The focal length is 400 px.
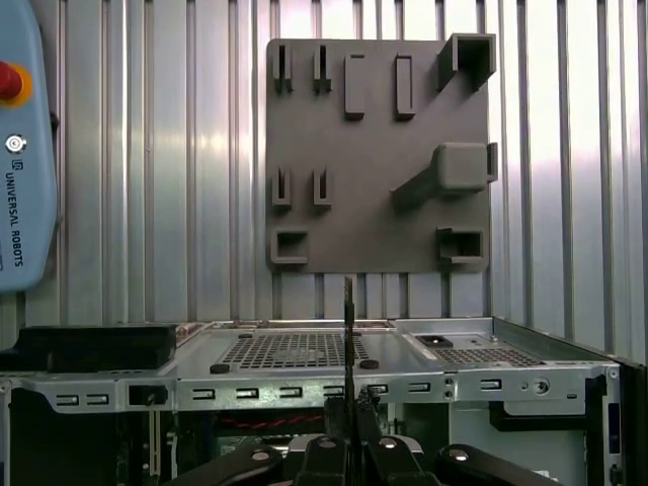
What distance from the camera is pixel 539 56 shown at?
38.4 centimetres

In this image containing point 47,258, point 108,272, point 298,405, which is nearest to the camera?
point 298,405

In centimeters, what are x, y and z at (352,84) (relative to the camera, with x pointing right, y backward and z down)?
(2.6, -36.1, -14.7)

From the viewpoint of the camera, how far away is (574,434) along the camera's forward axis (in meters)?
0.22

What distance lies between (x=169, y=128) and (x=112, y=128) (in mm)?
53

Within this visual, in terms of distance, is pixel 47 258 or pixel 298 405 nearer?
pixel 298 405

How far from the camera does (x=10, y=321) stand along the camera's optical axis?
0.36m

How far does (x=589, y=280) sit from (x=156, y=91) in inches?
17.67

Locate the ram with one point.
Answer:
(349,324)

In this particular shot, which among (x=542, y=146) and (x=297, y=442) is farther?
(x=542, y=146)

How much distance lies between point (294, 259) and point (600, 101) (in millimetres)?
335

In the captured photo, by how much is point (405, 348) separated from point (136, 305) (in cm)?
25.1

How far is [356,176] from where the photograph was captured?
0.37 meters

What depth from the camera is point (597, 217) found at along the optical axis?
38.2 centimetres

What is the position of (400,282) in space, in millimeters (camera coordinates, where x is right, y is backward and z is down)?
(72, -377, 33)

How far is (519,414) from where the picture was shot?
0.21m

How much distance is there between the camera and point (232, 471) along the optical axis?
0.10 metres

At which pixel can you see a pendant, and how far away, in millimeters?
(20, 152), 333 millimeters

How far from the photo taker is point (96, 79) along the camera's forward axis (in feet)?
1.21
